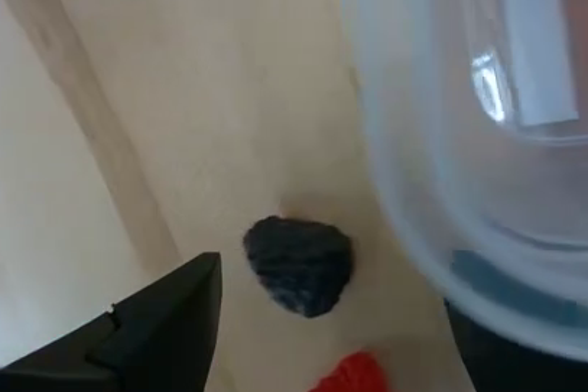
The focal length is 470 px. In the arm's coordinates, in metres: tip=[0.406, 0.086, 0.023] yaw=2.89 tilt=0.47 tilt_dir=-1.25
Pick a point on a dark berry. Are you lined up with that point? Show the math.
Dark berry: pixel (300, 264)
Going straight down, the gripper lands at: (338, 271)
Gap right in the picture: about -0.009 m
Gap up in the picture: about 0.002 m
Picture right, in the arm's axes = (cos(yaw), sin(yaw)) = (cos(2.89), sin(2.89)) = (-0.969, 0.249)
Picture up, in the arm's axes = (-sin(yaw), cos(yaw)) = (-0.249, -0.969)
Move = gap right * picture right + gap up * picture up = -0.009 * (-0.969, 0.249) + 0.002 * (-0.249, -0.969) = (0.008, -0.004) m
Target = tip + move = (0.406, 0.086) + (0.008, -0.004) = (0.414, 0.082) m
Length of the move = sqrt(0.008^2 + (-0.004)^2) = 0.009 m
Lined up (within 0.02 m)? 0.009 < 0.02, so yes
